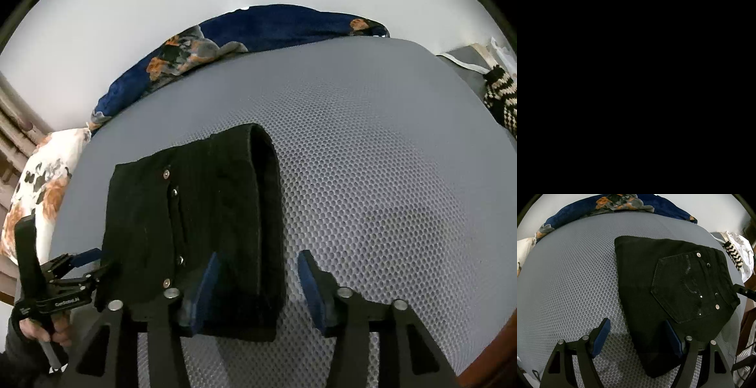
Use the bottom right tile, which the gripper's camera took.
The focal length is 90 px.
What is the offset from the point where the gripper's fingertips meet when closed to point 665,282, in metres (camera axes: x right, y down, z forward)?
(0.043, -0.052, 0.001)

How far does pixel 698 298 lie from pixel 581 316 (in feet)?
0.641

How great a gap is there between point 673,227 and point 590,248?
0.327m

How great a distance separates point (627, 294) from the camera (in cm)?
12.9

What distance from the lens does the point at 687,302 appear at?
12.7 centimetres

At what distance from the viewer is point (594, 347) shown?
0.214ft

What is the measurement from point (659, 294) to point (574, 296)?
0.468 ft

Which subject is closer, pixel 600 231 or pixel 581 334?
pixel 581 334

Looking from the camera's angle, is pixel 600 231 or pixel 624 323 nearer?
pixel 624 323

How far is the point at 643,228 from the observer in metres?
0.242

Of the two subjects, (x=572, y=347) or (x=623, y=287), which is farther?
(x=623, y=287)

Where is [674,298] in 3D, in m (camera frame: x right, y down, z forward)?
(0.056, 0.006, 0.126)

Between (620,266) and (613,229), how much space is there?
0.182 meters

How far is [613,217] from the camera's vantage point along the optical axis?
273 mm

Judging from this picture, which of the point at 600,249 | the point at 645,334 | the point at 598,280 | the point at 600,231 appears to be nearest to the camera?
the point at 645,334

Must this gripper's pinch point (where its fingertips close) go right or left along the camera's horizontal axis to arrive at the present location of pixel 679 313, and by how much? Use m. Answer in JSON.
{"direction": "right", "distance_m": 0.062}

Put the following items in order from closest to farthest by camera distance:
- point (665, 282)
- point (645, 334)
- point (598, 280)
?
point (645, 334) < point (665, 282) < point (598, 280)

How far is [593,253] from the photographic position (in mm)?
177

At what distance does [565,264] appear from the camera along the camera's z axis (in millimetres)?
161

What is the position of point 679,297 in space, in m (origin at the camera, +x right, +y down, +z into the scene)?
(0.064, 0.004, 0.128)

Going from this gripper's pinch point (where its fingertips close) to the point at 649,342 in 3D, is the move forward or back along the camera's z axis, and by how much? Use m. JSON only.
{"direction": "back", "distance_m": 0.023}

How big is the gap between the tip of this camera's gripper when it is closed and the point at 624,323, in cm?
2.0

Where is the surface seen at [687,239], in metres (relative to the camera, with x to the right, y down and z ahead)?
(0.186, -0.201, 0.255)

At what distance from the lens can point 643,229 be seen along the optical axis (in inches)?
9.44

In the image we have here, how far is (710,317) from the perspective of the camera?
0.119m

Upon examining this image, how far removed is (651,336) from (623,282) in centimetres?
8.5

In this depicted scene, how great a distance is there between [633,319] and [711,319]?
137 mm
